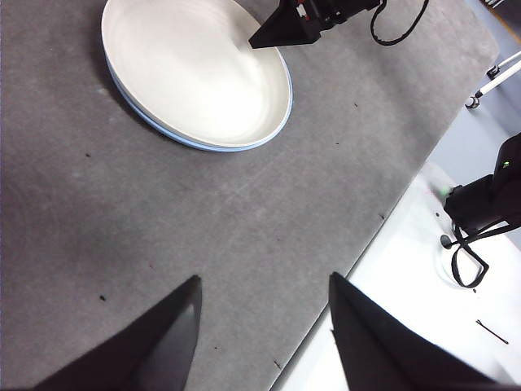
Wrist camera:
Question: offset fingertips→the white plate @ [183, 61], gripper frame, all three axes
In millimetres, please.
Answer: Left: 90 millimeters, up: 67 millimeters, forward: 320 millimeters

